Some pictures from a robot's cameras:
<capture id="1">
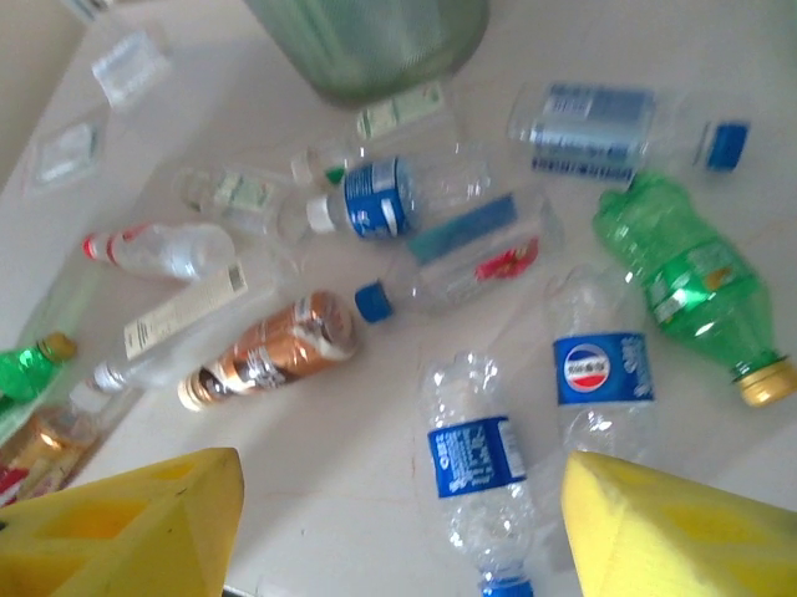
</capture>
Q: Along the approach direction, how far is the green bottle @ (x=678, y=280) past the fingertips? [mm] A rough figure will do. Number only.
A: 198
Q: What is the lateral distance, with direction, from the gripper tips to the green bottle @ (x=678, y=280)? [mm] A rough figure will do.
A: right by 166
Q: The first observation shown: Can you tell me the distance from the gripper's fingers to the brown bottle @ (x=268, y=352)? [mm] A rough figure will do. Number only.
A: 294
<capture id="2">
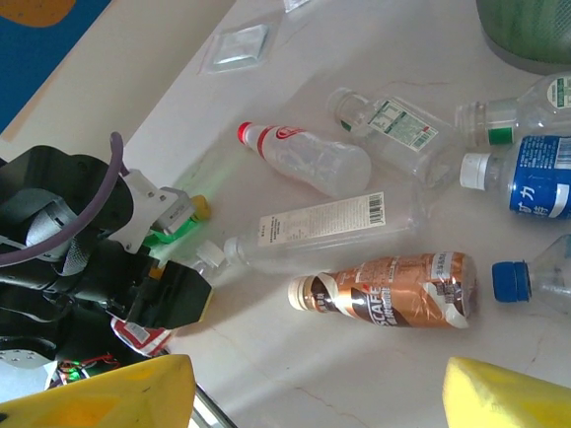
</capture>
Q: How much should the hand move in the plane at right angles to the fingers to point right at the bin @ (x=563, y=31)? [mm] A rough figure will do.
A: right by 211, up by 82
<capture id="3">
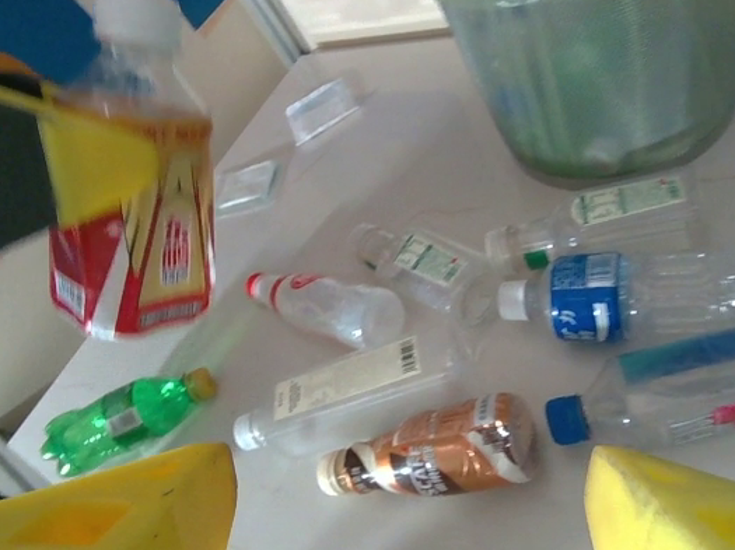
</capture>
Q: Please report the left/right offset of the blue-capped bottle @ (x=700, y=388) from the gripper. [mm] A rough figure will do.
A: right by 171
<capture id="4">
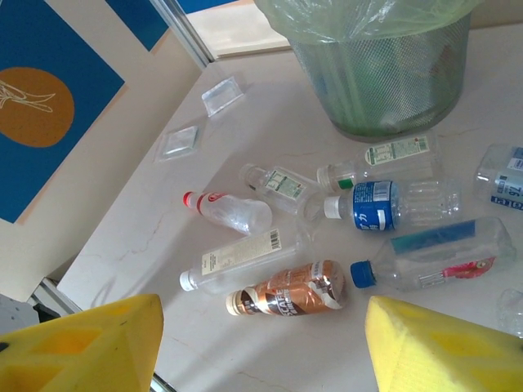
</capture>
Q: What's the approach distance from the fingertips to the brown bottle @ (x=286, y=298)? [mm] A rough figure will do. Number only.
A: 218
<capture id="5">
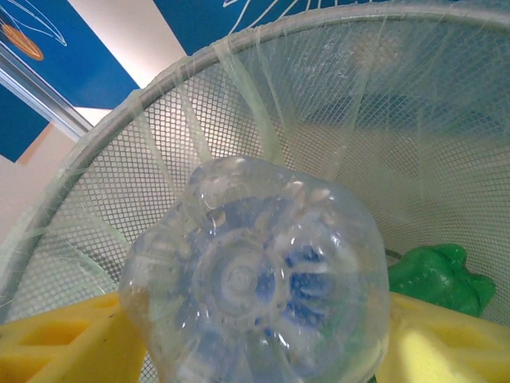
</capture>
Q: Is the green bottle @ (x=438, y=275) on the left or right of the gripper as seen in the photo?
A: right
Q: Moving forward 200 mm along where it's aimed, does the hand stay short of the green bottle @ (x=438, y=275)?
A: no
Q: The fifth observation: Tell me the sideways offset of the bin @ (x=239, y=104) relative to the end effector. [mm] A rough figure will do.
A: left by 12
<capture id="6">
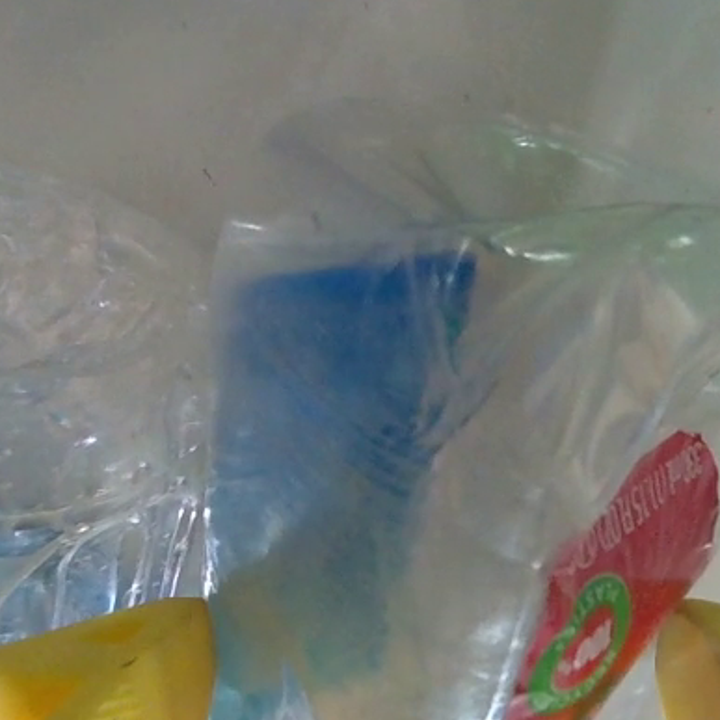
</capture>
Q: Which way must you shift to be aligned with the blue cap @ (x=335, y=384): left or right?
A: left
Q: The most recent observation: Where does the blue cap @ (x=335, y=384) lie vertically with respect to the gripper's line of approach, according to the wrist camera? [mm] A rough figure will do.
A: up by 33
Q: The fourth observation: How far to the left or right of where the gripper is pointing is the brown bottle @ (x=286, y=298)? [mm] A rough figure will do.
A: right by 28
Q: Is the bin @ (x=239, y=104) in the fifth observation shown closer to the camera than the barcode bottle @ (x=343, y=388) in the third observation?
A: yes
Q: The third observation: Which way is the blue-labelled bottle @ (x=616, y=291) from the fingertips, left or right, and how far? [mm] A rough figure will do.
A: right by 137
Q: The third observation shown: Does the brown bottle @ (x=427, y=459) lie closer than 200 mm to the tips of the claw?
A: no
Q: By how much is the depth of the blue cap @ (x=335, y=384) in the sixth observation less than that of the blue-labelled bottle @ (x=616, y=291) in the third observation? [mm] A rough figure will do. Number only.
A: 277
